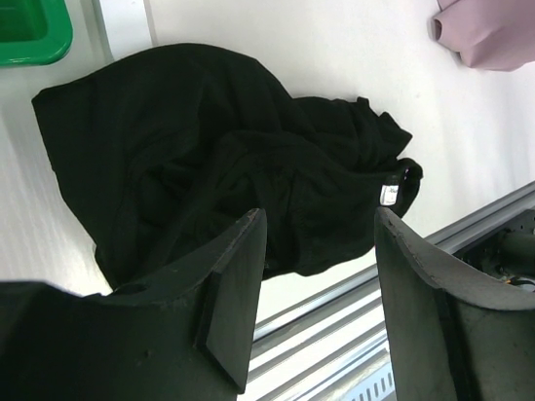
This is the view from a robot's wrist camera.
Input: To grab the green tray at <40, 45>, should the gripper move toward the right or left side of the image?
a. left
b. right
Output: a
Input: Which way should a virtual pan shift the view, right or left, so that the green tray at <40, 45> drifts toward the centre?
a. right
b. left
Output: b
